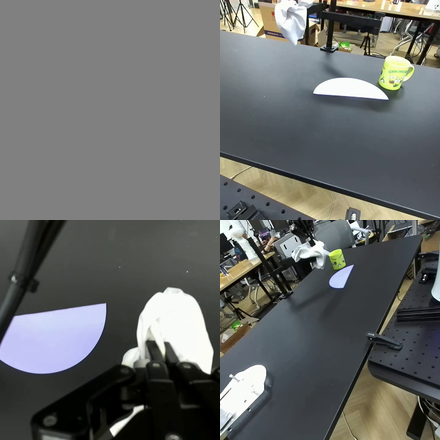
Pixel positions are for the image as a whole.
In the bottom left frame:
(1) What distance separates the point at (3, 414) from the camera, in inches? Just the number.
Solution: 18.9
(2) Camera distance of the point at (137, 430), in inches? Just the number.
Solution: 3.3
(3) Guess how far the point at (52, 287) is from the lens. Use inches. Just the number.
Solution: 16.6
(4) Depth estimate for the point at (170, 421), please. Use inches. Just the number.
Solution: 3.0
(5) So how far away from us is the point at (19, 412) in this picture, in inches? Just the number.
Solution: 18.8
